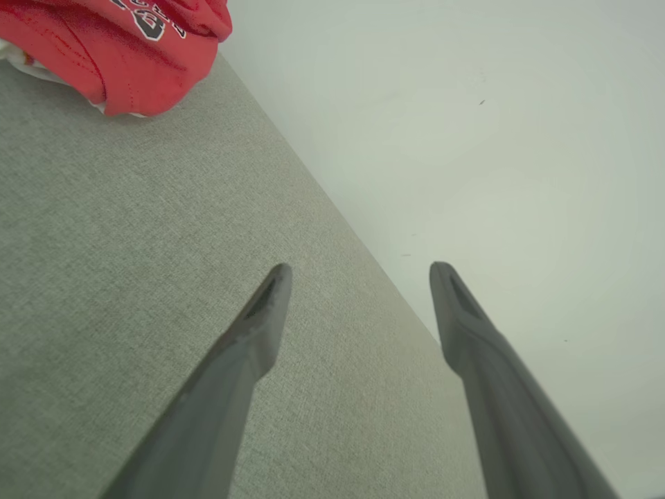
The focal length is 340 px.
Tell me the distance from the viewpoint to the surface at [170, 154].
Depth: 24.2 cm.

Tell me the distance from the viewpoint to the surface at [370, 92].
Depth: 54.3 cm.

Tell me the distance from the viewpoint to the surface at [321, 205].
Depth: 42.9 cm.

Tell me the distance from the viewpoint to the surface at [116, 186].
Depth: 19.7 cm.

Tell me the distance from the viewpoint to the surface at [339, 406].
Depth: 25.9 cm.

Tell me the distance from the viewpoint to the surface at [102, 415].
Depth: 14.3 cm.

